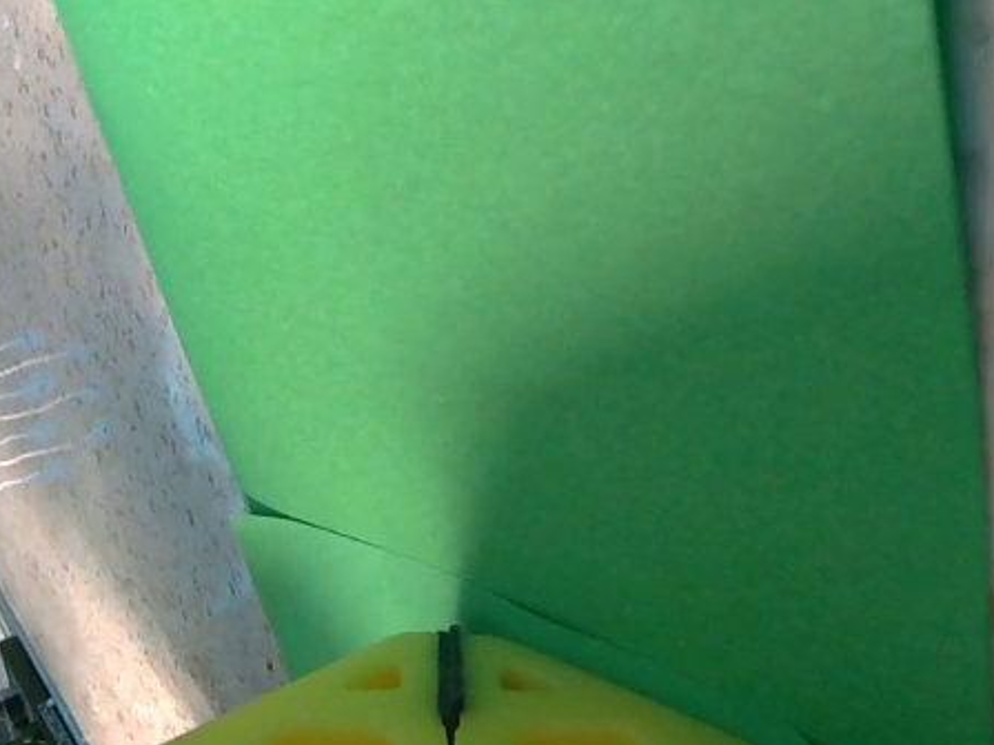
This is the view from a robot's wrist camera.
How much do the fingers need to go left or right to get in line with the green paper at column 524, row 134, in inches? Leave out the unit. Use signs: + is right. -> +0.2
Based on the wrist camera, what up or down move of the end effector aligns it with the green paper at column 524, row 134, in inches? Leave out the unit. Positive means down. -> -2.3
